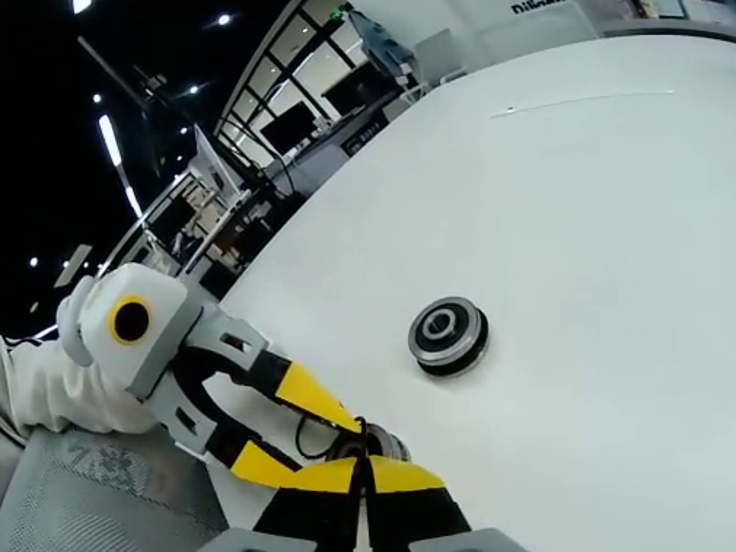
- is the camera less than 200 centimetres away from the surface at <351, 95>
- No
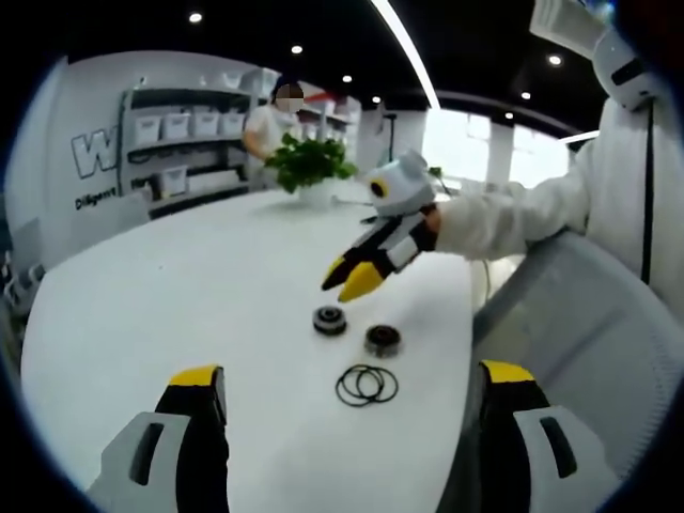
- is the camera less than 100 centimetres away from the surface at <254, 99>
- No
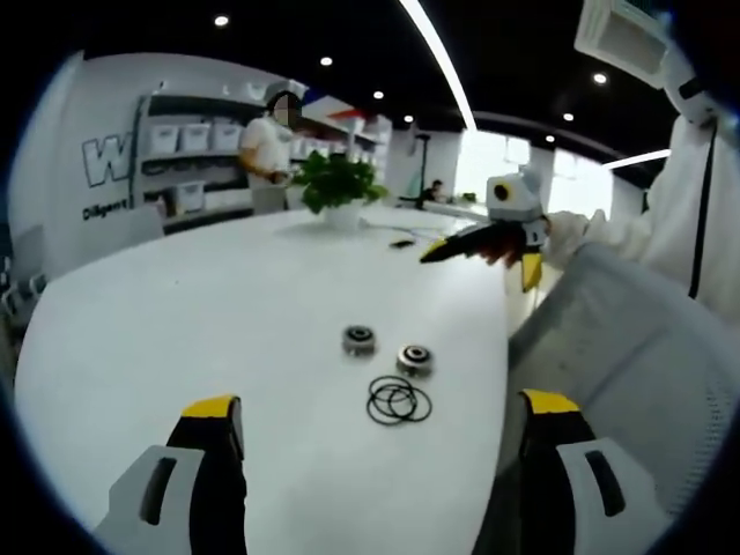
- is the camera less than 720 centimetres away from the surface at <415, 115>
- Yes
